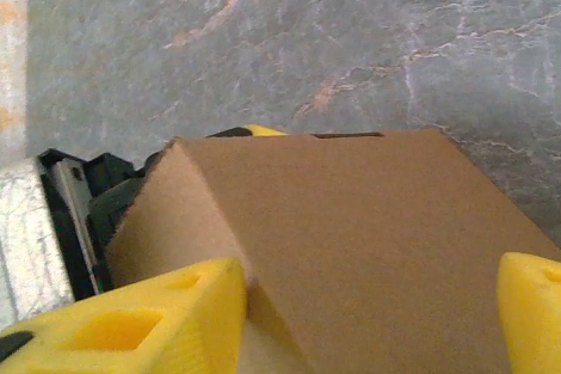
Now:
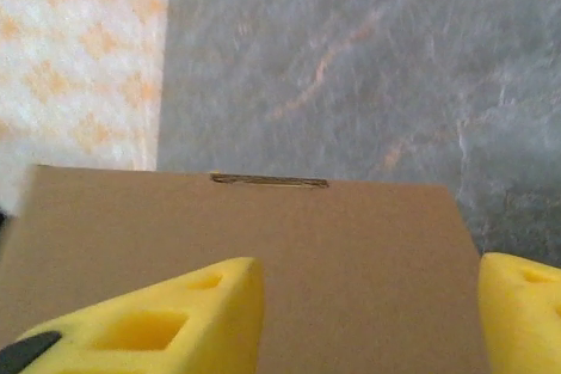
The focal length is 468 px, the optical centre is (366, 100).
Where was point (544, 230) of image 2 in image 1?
[503, 179]
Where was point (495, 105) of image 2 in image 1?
[452, 38]
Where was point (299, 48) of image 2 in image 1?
out of view
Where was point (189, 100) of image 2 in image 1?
[64, 25]
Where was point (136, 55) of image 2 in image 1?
out of view
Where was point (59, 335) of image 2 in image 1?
on the gripper
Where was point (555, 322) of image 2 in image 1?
on the gripper
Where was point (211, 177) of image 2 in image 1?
moved
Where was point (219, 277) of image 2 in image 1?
on the gripper
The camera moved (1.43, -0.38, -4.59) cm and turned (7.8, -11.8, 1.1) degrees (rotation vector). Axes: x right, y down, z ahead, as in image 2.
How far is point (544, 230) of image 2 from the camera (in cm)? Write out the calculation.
Match in image 1: (503, 179)
Lens distortion: small
Corrected for the turn = (503, 179) rotated by (-7.8, 11.8, -1.1) degrees = (626, 253)
Disparity in x = 626 − 544 = 82 px
Pixels from centre = 626 − 366 = 260 px
Depth = (focal length × move right − pixels from centre × move ahead) ÷ disparity = (468 × 1.43 − 260 × (-4.59)) ÷ 82 = (669.24 − (-1193.4)) ÷ 82 = 1862.64 ÷ 82 = 22.7 cm
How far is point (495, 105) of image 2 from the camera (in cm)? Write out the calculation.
Match in image 1: (452, 38)
Lens distortion: small
Corrected for the turn = (452, 38) rotated by (-7.8, 11.8, -1.1) degrees = (555, 98)
Disparity in x = 555 − 495 = 60 px
Pixels from centre = 555 − 366 = 189 px
Depth = (focal length × move right − pixels from centre × move ahead) ÷ disparity = (468 × 1.43 − 189 × (-4.59)) ÷ 60 = (669.24 − (-867.51)) ÷ 60 = 1536.75 ÷ 60 = 25.6 cm
